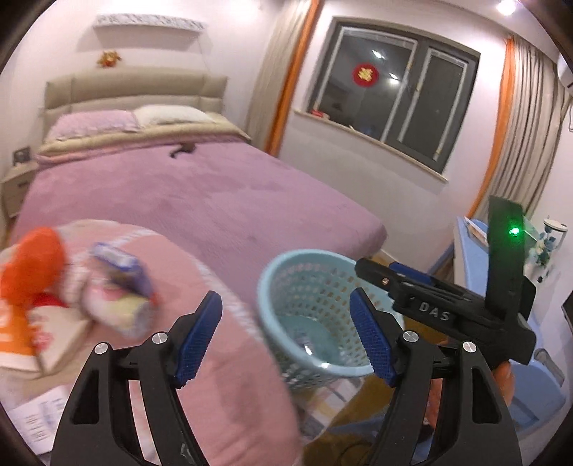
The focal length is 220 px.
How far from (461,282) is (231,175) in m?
1.150

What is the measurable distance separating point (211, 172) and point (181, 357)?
1.124 m

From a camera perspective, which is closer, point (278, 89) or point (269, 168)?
point (269, 168)

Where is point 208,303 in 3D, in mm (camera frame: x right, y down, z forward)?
(-39, 33, 102)

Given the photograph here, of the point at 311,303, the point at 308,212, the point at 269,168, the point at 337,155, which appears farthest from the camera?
the point at 337,155

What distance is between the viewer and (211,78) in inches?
68.09

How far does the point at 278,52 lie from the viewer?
5.947 ft

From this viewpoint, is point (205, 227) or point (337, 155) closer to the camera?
point (205, 227)

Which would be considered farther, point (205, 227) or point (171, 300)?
point (205, 227)

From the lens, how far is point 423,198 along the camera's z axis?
1528 millimetres

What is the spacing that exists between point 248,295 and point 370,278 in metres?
0.396

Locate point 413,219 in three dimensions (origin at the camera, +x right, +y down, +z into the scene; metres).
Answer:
(1.061, -0.153, 1.630)

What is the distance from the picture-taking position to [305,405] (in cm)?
39.2

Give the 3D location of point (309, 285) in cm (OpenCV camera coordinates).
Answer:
(5.2, 10.7, 48.3)

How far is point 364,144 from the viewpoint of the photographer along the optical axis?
5.713 ft

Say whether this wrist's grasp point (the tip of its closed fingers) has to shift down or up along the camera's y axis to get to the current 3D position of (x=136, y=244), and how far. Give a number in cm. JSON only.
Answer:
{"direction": "up", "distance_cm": 2.5}

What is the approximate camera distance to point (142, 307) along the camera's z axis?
0.583 feet

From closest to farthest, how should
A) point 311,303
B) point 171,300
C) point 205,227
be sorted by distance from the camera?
point 171,300, point 311,303, point 205,227

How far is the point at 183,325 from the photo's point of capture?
3.22 inches

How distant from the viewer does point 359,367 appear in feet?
0.800

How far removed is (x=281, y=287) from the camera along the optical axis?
42.8cm

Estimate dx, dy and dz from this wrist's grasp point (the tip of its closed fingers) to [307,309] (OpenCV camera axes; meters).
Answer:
(0.050, 0.138, 0.385)

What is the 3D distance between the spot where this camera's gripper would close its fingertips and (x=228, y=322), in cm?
14.4

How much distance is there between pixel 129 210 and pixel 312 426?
84.4 centimetres

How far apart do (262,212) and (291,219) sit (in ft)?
0.397

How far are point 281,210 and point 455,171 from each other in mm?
1450

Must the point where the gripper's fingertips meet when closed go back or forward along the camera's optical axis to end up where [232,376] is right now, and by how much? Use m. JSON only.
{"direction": "forward", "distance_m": 0.058}
